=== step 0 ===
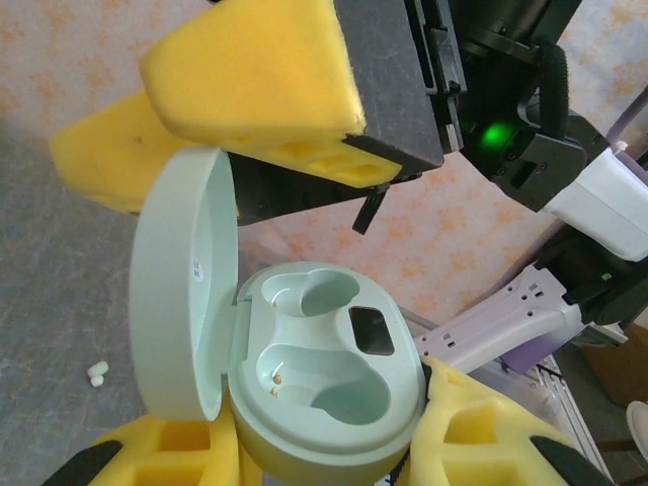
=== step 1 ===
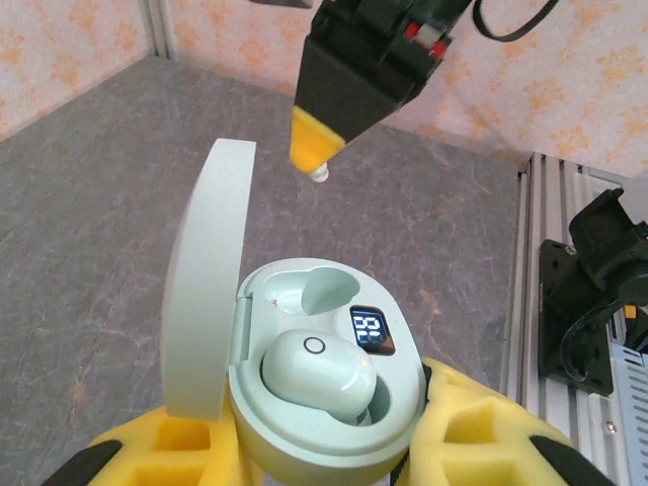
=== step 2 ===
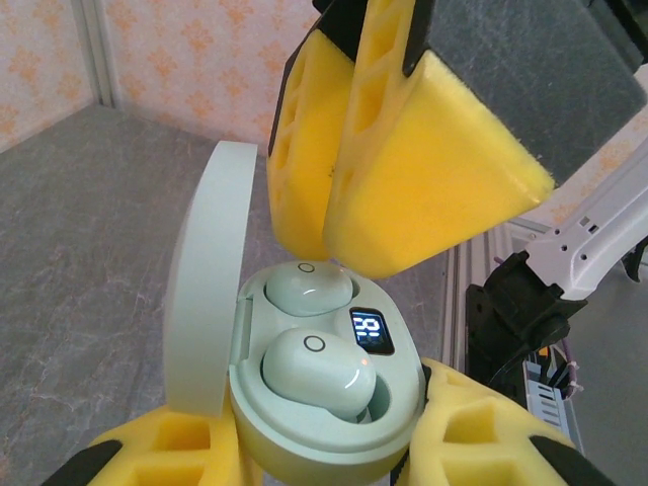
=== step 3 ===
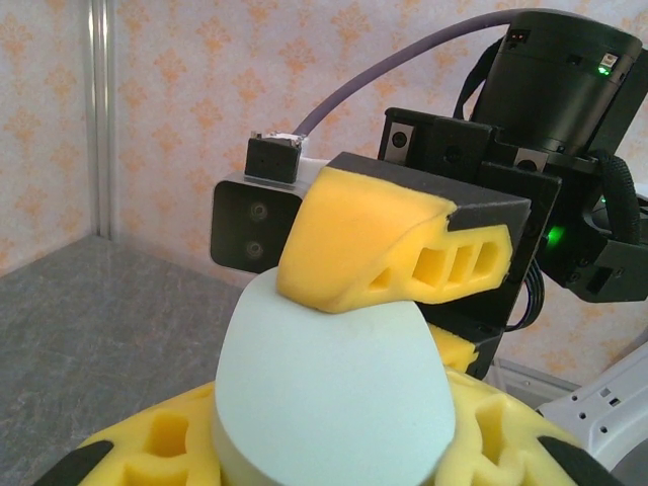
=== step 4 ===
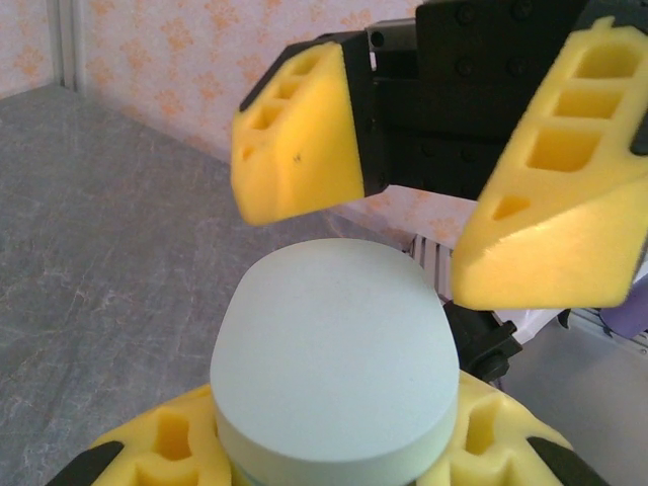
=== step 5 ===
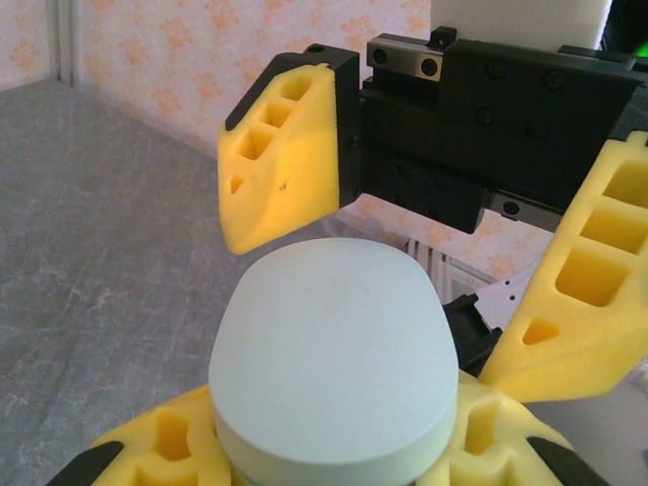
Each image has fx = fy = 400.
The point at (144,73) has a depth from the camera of 72.2 cm.
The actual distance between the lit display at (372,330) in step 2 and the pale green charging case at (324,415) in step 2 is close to 2.6 cm.
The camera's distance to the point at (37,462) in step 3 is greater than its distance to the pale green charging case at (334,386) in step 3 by 33.5 cm.
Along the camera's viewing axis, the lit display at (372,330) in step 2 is 8.7 cm out.
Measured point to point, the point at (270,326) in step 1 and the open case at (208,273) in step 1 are 2.7 cm apart.
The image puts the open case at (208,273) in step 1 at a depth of 6.0 cm.
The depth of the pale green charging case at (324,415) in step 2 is 6.6 cm.
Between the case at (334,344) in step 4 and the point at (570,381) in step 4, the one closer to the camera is the case at (334,344) in step 4.
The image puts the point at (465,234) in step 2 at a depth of 7.3 cm.
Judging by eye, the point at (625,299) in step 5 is 7.7 cm from the camera.
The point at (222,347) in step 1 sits 6.1 cm from the camera.
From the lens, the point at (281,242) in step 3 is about 17.4 cm away.
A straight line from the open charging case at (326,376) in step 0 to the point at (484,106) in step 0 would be 19.5 cm long.
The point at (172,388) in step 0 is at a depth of 6.1 cm.
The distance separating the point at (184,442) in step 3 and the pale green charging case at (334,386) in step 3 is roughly 3.0 cm.
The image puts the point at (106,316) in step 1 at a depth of 39.8 cm.
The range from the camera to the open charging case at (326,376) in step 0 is 8.1 cm.
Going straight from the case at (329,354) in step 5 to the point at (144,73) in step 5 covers 80.7 cm.
